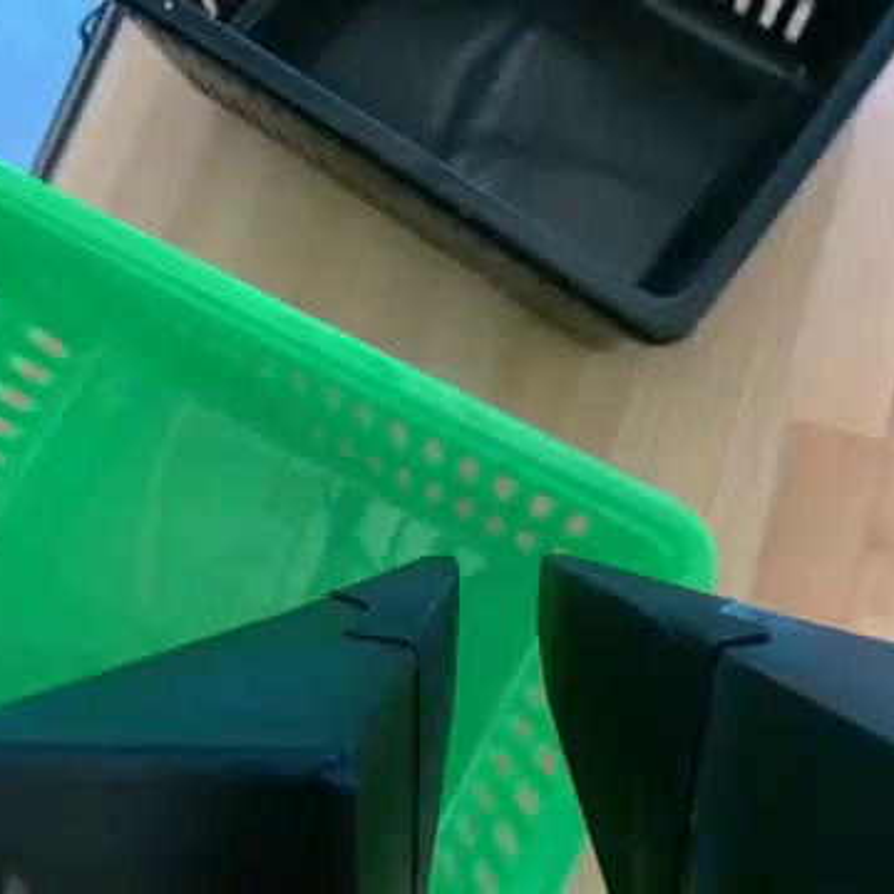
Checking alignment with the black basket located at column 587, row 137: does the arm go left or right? right
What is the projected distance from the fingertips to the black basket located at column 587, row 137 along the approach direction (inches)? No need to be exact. 6
